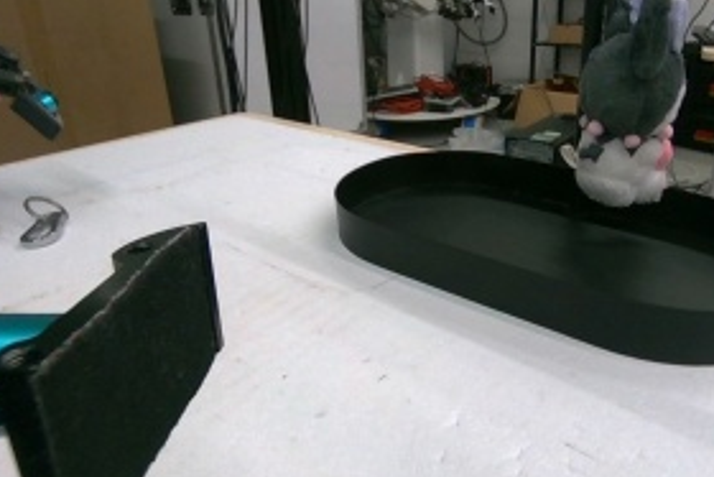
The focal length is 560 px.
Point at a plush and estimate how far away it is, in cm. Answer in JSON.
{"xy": [633, 82], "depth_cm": 30.9}
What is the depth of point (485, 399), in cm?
23.3
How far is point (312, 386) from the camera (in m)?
0.244
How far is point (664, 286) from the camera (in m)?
0.313
